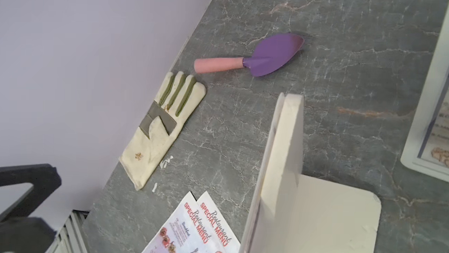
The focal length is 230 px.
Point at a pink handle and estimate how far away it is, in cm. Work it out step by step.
Position in the image: (222, 63)
Endpoints: (194, 66), (242, 62)
Apparent size = √((242 - 194)² + (66 - 62)²) = 48 px
Actual size ≈ 9.6 cm
Depth = focal length × actual size / apparent size = 230 × 9.6 / 48 = 46.0 cm
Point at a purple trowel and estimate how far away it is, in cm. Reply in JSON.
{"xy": [275, 50], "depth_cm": 39.3}
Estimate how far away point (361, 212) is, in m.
0.266
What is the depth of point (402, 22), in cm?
30.3
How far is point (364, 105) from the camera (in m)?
0.302
